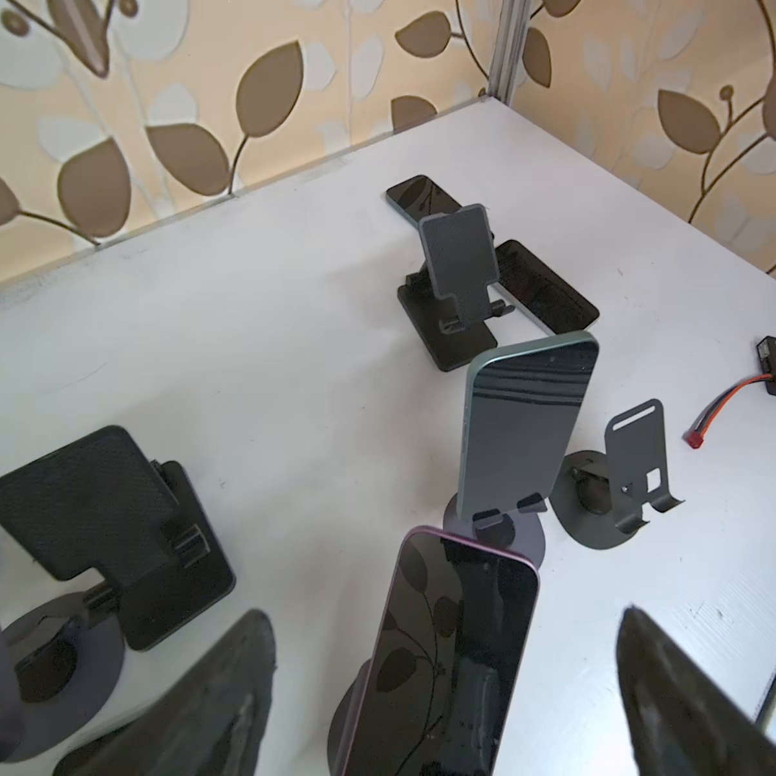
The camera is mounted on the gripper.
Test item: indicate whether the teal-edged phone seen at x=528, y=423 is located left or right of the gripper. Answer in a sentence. Horizontally, the teal-edged phone seen at x=528, y=423 is offset from the gripper to the right.
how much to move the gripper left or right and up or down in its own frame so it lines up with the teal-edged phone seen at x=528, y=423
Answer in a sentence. Aligning the claw with the teal-edged phone seen at x=528, y=423 in the gripper frame takes 4.6 cm to the right and 4.2 cm down.
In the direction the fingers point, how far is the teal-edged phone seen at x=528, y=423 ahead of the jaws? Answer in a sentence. Depth-wise, along the approach, the teal-edged phone seen at x=528, y=423 lies in front of the fingers by 14.8 cm.
